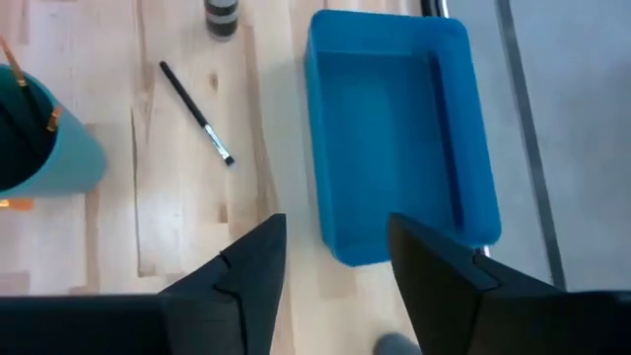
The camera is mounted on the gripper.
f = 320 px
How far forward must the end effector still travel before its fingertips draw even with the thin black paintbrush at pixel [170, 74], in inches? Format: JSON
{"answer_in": 10.1}
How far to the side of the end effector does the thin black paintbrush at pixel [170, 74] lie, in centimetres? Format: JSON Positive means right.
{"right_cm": -16.2}
